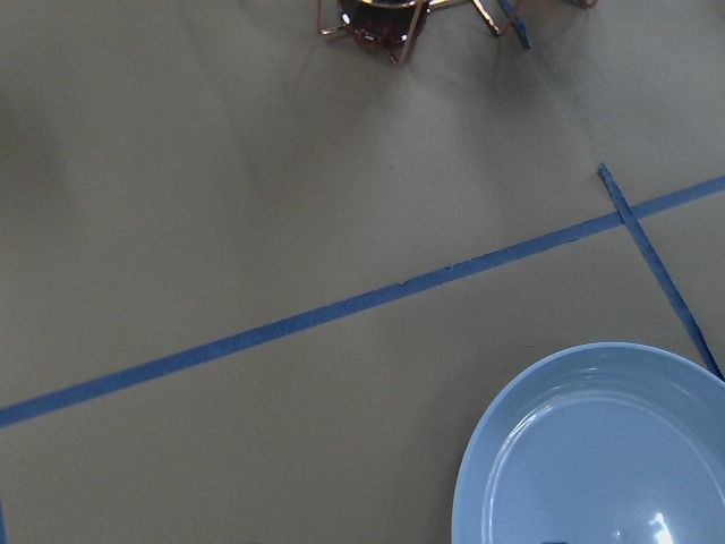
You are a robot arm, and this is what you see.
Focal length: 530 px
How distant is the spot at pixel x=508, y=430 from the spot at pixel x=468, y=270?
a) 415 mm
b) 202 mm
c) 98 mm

c) 98 mm

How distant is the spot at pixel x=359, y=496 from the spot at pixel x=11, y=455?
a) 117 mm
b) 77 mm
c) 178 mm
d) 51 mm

c) 178 mm

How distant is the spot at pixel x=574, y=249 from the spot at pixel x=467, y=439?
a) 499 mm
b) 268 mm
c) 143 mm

c) 143 mm

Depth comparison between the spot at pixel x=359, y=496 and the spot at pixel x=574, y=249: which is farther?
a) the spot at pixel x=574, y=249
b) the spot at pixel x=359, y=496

a) the spot at pixel x=574, y=249

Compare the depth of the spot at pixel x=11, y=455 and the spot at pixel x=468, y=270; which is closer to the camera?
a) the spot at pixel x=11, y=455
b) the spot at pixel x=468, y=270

a) the spot at pixel x=11, y=455

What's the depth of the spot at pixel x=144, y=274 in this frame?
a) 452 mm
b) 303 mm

b) 303 mm

